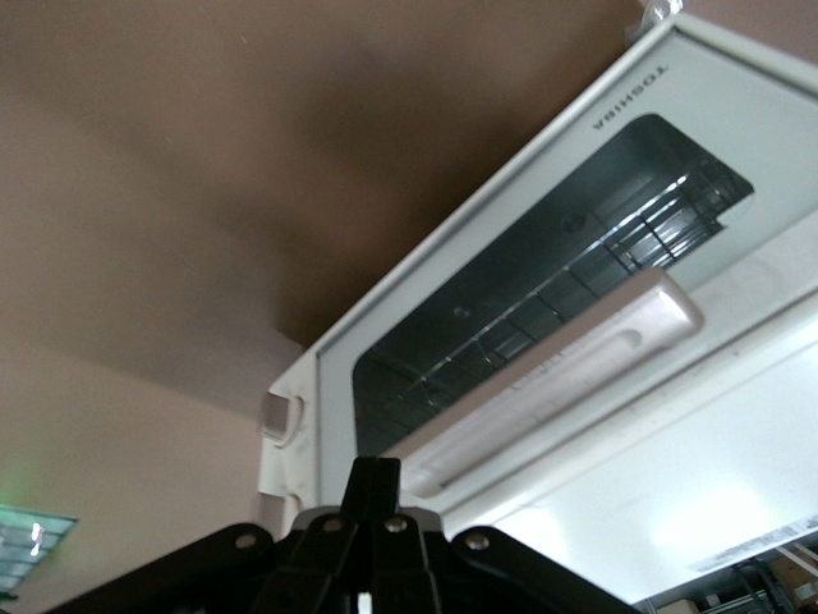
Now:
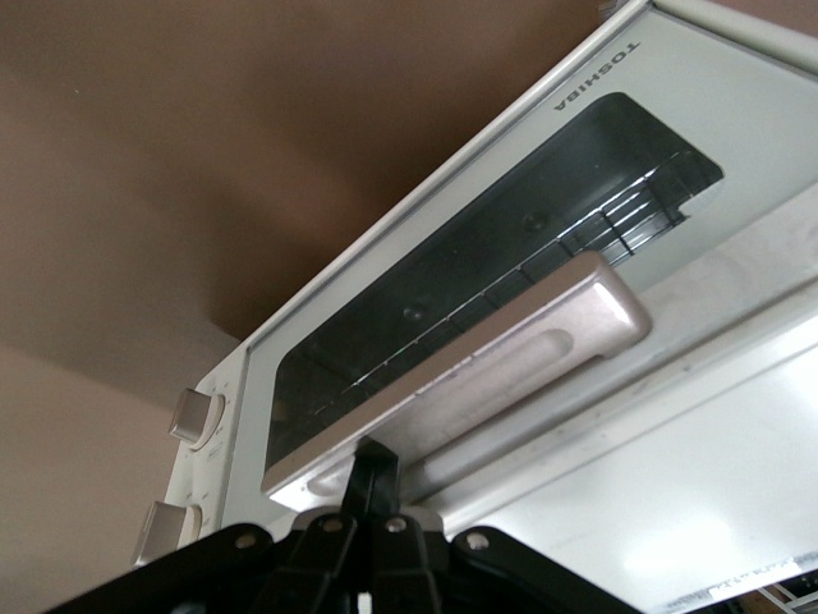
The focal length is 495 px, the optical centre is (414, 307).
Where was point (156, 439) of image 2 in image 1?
[225, 441]
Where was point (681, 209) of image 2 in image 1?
[719, 219]
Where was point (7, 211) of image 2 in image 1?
[104, 246]
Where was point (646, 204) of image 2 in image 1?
[678, 206]
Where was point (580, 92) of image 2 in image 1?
[616, 112]
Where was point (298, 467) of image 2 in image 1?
[408, 454]
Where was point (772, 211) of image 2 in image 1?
[798, 222]
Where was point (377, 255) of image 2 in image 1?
[436, 264]
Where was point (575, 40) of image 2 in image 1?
[603, 59]
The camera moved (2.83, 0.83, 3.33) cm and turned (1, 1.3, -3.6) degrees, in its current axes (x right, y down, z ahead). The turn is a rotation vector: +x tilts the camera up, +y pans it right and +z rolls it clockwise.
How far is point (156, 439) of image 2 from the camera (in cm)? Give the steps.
Match in image 1: (225, 441)
Lens distortion: small
Without the rotation = (225, 441) rotated by (-1, -1.3, 3.6) degrees = (203, 439)
Shift in x = 203 - 156 = 47 px
Pixels from centre = 203 - 414 = -211 px
Depth = (focal length × move right - pixels from centre × move ahead) / shift = (495 × 2.83 - (-211) × 3.33) / 47 = (1400.85 - (-702.63)) / 47 = 2103.48 / 47 = 44.8 cm
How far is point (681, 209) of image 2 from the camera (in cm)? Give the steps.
Match in image 1: (719, 219)
Lens distortion: small
Without the rotation = (719, 219) rotated by (-1, -1.3, 3.6) degrees = (708, 248)
Shift in y = 248 - 209 = 39 px
Pixels from centre = 248 - 307 = -59 px
Depth = (focal length × move down - pixels from centre × move ahead) / shift = (495 × 0.83 - (-59) × 3.33) / 39 = (410.85 - (-196.47)) / 39 = 607.32 / 39 = 15.6 cm
